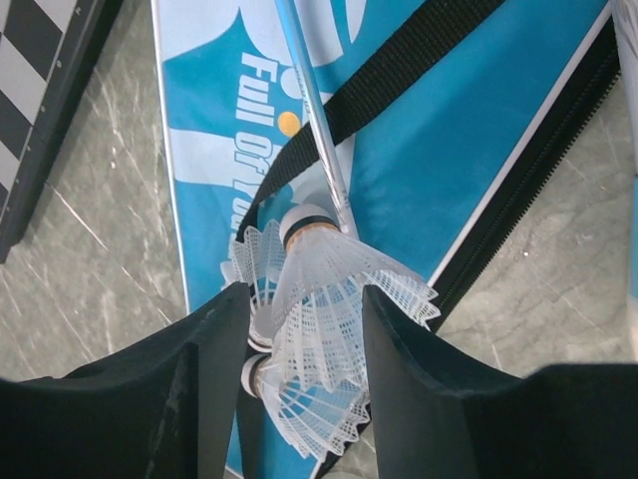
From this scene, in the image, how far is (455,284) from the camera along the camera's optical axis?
202 mm

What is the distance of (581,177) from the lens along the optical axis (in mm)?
164

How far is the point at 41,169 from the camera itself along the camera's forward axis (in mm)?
292

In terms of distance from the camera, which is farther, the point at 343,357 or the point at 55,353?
the point at 55,353

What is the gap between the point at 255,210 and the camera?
20.8 centimetres

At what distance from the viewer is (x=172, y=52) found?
0.200 meters

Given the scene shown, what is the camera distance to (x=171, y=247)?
0.287 metres

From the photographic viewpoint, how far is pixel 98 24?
0.216 metres

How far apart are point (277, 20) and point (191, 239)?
5.14 inches

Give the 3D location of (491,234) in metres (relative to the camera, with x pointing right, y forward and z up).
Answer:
(0.074, 0.184, 0.002)

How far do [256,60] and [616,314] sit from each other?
0.188m

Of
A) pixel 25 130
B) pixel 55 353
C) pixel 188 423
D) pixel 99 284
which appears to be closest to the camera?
pixel 188 423

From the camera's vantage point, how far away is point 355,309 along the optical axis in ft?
0.556

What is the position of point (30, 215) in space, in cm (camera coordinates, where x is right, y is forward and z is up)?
(-23.0, 34.2, 1.9)

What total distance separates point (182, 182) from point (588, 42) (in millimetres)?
189

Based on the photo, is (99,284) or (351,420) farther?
(99,284)

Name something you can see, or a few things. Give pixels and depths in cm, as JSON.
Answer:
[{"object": "shuttlecock", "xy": [329, 279], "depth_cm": 15.6}]

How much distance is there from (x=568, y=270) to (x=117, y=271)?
0.297 m
